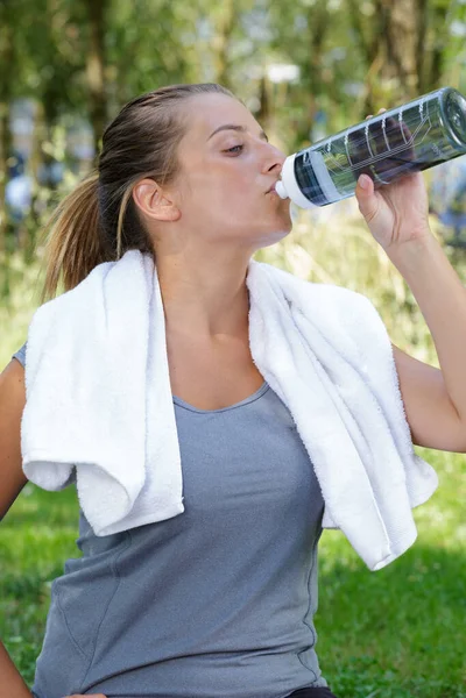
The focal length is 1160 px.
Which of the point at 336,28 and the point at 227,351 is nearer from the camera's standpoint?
the point at 227,351

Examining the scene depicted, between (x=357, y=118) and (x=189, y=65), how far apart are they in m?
9.06

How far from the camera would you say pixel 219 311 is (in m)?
2.57

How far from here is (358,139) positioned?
2439 millimetres

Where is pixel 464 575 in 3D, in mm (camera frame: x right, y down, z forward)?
(932, 913, 4680)

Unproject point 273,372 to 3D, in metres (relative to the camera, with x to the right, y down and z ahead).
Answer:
(0.09, 0.05, 2.46)

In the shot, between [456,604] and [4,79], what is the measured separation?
15132mm

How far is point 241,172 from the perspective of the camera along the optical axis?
2.46 metres

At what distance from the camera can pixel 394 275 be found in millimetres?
7234

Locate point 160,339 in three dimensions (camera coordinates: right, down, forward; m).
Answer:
(-0.15, -0.02, 2.39)

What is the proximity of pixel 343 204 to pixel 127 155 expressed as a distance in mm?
4902

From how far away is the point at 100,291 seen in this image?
2.42m

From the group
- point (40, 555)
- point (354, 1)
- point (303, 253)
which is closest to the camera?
point (40, 555)

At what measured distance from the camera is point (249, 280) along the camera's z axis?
8.73 ft

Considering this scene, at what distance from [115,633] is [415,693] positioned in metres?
1.48

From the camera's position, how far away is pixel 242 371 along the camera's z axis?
2512 millimetres

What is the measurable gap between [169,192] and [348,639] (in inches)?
78.7

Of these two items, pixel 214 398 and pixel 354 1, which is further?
pixel 354 1

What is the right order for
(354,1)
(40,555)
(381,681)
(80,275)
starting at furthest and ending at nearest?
(354,1)
(40,555)
(381,681)
(80,275)

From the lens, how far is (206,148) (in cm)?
254

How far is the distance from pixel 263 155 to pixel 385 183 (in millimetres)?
273

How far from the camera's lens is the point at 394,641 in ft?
12.8

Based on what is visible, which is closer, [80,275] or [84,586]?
[84,586]
